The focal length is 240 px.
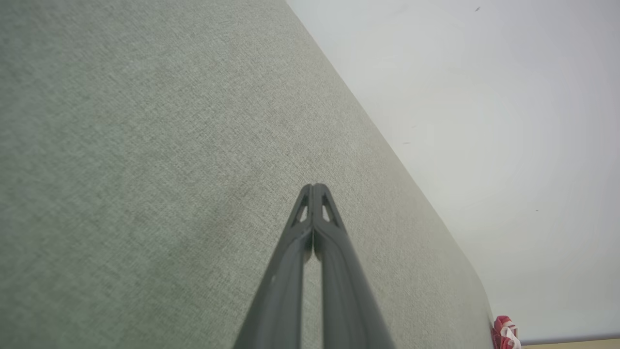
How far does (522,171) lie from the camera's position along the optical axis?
1.955 feet

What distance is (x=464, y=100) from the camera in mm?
539

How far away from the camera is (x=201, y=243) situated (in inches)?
5.39

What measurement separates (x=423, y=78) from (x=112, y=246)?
61.8cm

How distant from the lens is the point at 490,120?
54.8cm

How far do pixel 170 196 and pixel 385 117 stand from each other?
57.1 centimetres

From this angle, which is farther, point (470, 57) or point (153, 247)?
point (470, 57)

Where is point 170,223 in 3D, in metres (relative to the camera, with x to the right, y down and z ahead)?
(-0.079, 0.020, 0.129)

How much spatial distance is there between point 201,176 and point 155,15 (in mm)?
137

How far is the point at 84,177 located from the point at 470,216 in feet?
2.816

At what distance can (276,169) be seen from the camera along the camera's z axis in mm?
201

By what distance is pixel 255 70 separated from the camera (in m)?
0.235

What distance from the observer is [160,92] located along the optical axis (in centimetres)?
15.1

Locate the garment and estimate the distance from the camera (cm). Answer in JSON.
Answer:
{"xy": [503, 333], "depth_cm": 46.8}

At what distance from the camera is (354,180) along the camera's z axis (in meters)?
0.295

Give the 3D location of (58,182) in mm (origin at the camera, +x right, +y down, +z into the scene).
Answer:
(-116, -2, 101)

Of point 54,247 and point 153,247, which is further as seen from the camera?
point 153,247

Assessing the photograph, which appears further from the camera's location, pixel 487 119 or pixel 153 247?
pixel 487 119
